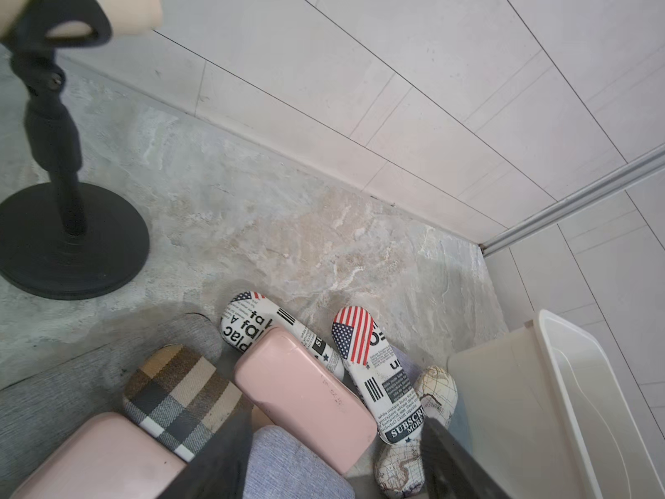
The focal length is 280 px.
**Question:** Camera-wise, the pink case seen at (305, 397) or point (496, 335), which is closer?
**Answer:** The pink case seen at (305, 397)

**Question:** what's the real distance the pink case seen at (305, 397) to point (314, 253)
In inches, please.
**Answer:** About 7.8 in

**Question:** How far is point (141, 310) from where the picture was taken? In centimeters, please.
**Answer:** About 27.5 cm

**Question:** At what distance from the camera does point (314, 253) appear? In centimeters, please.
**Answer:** About 42.2 cm

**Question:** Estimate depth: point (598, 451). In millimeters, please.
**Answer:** About 415 mm

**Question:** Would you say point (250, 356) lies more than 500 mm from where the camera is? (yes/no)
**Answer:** No

